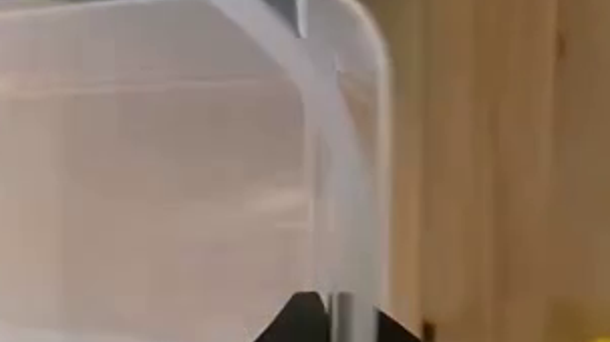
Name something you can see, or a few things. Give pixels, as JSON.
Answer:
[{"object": "held clear bin", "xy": [35, 190]}]

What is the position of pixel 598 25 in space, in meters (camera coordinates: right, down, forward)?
(0.160, -0.079, 0.366)

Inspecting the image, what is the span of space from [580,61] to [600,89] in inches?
0.75

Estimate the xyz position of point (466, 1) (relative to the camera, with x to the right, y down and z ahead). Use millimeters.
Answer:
(91, -97, 382)

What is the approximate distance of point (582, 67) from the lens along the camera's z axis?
0.367 metres

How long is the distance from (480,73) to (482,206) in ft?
0.248

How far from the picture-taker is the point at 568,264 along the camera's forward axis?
0.364 meters

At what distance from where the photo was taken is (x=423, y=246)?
1.254 ft

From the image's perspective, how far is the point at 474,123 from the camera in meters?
0.379

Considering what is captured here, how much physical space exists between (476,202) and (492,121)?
4.7 cm

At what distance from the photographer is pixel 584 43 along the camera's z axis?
367 millimetres

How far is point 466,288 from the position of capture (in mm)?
376

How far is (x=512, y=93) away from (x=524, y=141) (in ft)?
0.092

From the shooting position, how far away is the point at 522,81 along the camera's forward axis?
0.374 meters

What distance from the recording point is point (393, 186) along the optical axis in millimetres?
388
